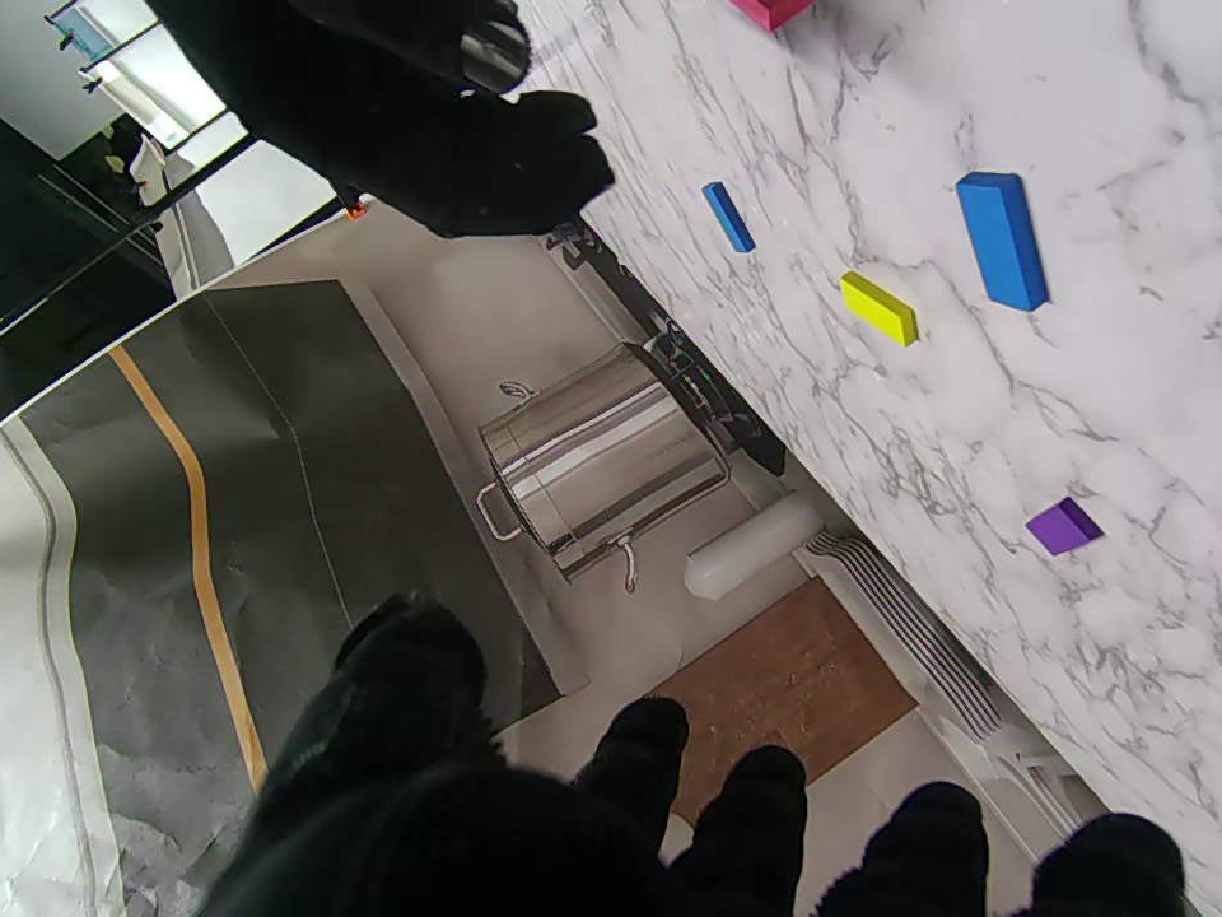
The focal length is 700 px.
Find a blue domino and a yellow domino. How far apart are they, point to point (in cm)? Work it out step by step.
Blue domino: pixel (989, 192), depth ≈ 20.1 cm
Yellow domino: pixel (882, 310), depth ≈ 31.5 cm
Difference across the image ≈ 0.5 cm
Depth difference = 31.5 - 20.1 = 11.4 cm
Straight-line distance = sqrt(difference across the image^2 + depth difference^2) = sqrt(0.5^2 + 11.4^2) = 11.4 cm
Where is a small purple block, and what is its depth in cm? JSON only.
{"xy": [1063, 526], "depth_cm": 30.3}
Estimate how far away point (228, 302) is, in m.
1.033
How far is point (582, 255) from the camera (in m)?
1.015
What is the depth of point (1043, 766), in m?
0.632
